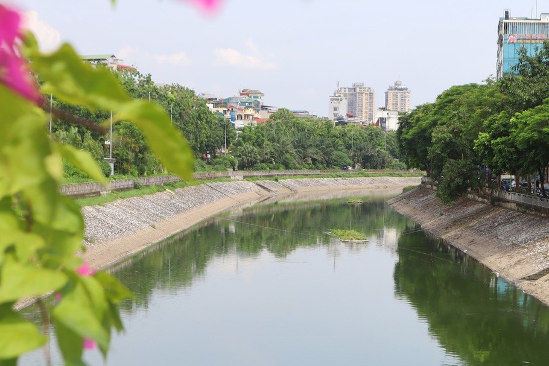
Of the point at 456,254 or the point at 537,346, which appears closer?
the point at 537,346

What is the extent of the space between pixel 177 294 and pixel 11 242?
3253cm

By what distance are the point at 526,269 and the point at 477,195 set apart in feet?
84.3

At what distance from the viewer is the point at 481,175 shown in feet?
201

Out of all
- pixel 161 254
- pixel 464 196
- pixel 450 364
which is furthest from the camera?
pixel 464 196

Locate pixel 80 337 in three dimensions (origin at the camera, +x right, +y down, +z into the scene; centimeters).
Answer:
(-35, 28, 164)

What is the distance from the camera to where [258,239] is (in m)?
54.1

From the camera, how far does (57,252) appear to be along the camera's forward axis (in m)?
1.72

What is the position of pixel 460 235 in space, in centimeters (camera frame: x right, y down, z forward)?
(1167, 330, 5535)

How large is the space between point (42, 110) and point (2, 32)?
33cm

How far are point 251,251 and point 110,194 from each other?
15100mm

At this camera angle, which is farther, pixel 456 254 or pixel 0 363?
pixel 456 254

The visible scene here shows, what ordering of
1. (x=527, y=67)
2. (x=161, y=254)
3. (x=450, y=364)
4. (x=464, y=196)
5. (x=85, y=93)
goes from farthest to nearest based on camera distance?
(x=464, y=196) > (x=527, y=67) > (x=161, y=254) > (x=450, y=364) > (x=85, y=93)

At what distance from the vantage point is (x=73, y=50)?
1.59m

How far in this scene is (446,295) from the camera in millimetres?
34682

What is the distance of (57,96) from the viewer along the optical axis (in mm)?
1726

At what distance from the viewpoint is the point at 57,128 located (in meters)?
60.5

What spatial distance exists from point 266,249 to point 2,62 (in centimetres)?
4769

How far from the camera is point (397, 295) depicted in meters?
34.9

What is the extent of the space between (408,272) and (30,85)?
40750 mm

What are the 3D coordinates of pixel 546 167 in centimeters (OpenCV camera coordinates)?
(1474, -85, 4746)

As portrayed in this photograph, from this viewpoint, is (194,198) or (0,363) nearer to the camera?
(0,363)

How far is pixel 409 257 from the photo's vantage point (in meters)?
47.2
